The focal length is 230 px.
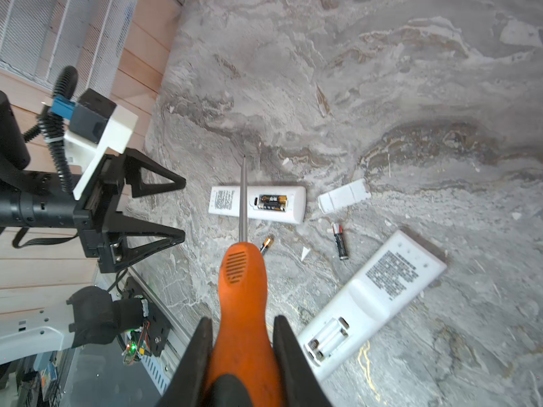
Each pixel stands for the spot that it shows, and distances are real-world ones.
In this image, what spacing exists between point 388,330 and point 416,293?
0.05 meters

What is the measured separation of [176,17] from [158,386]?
2.924 ft

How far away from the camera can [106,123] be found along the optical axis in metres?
0.17

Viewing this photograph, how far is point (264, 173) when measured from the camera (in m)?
0.38

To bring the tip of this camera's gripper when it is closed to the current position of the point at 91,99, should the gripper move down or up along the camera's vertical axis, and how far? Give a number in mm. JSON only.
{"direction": "up", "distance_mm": 130}

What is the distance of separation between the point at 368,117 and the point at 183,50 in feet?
1.74

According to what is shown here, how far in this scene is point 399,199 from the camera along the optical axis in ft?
0.91

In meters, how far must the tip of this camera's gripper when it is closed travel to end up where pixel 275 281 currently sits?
0.25

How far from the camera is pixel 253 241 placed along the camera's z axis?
368mm

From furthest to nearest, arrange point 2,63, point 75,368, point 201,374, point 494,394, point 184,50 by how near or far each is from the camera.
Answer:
1. point 75,368
2. point 184,50
3. point 2,63
4. point 494,394
5. point 201,374

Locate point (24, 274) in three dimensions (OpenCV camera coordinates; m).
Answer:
(-0.663, 0.179, 0.523)

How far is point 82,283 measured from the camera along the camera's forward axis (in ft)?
2.11

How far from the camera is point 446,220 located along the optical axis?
254 millimetres

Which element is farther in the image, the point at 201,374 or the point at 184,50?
the point at 184,50

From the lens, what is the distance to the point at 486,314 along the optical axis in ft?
0.76

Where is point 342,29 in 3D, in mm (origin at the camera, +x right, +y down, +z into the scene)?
(100, -236, 344)

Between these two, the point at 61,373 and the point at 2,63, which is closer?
the point at 2,63

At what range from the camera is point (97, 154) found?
0.18 m

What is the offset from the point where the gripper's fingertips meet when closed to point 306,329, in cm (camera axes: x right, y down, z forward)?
(5.5, 9.3, 19.2)

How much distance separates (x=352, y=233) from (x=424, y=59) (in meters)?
0.20

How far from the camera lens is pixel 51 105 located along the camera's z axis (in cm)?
15.9

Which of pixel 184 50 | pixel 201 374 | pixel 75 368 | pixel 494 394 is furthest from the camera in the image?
pixel 75 368

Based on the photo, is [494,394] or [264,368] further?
[494,394]

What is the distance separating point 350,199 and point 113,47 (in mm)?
577

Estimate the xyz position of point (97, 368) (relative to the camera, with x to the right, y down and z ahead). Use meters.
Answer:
(-0.472, 0.421, 0.560)

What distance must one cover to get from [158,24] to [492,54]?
2.490ft

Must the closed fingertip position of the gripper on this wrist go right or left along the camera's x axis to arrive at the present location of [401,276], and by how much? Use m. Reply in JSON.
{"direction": "right", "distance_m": 0.141}
